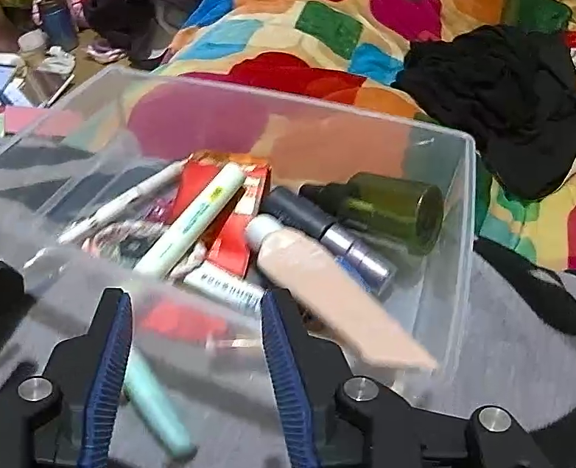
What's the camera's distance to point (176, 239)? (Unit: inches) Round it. about 10 in
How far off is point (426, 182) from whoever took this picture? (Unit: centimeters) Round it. about 27 cm
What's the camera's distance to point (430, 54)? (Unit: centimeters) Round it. about 60 cm
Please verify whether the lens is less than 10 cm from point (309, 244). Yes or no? no
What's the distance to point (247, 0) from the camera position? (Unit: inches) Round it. about 27 in
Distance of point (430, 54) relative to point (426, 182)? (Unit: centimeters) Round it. about 42 cm
